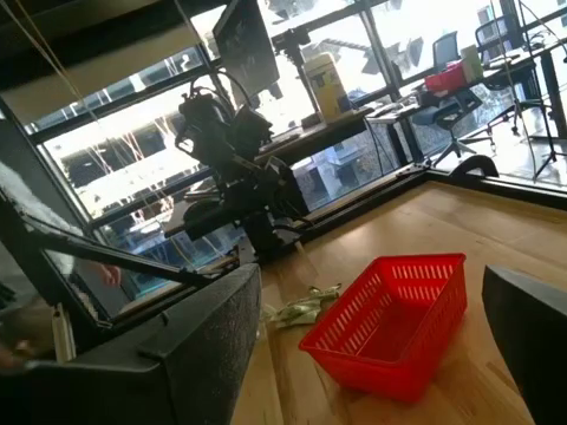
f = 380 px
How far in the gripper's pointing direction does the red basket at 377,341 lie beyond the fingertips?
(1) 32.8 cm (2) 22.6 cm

2

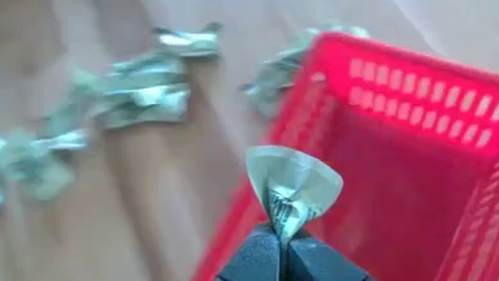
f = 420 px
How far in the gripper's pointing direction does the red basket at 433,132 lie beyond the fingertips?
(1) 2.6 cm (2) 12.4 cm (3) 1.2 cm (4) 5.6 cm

2

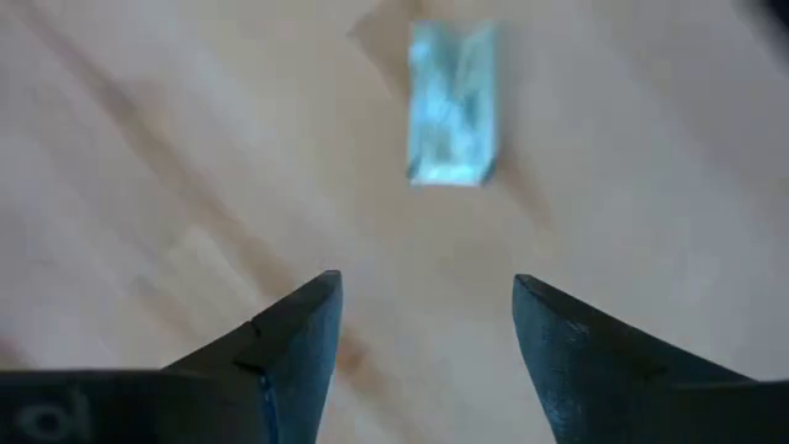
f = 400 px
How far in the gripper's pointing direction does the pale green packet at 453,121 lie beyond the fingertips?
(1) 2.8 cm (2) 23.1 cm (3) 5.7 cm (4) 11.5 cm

3

